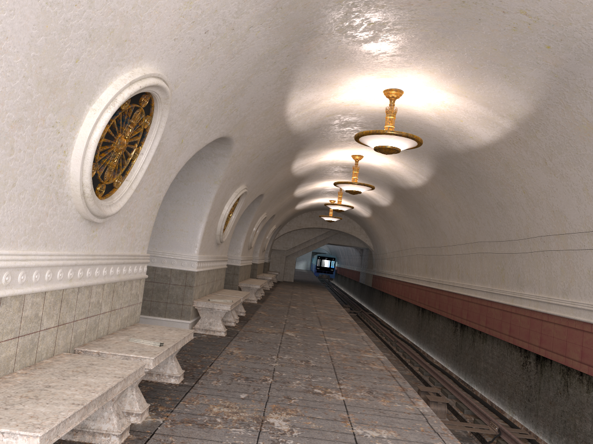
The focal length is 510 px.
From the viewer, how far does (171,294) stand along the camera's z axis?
814 centimetres

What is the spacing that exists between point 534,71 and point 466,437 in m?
5.65

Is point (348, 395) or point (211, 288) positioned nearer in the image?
point (348, 395)

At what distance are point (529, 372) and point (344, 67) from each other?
5.98 meters

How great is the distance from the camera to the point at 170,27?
141 inches

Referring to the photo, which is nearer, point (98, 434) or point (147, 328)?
point (98, 434)

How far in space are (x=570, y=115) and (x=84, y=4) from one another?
213 inches

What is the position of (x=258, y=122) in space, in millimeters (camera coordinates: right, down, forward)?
(-531, -1399, 7194)

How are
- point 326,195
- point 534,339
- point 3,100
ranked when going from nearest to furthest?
point 3,100 → point 534,339 → point 326,195

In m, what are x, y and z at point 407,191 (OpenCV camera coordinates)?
(3.06, -0.83, 14.08)

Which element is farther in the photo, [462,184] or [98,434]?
[462,184]

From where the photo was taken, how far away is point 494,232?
10.1 m

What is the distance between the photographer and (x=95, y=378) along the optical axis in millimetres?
3126

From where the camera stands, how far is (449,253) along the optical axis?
13.4 m

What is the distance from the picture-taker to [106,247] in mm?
4288

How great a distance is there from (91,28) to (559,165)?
6.17 metres

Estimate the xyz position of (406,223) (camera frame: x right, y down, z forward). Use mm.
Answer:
(3646, 48, 16972)

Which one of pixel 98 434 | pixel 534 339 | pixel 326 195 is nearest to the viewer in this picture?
pixel 98 434

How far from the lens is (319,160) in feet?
41.7

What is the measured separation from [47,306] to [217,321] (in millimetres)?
4980

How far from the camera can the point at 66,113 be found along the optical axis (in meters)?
3.06

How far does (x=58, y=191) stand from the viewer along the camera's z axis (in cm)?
328

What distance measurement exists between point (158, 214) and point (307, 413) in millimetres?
4639
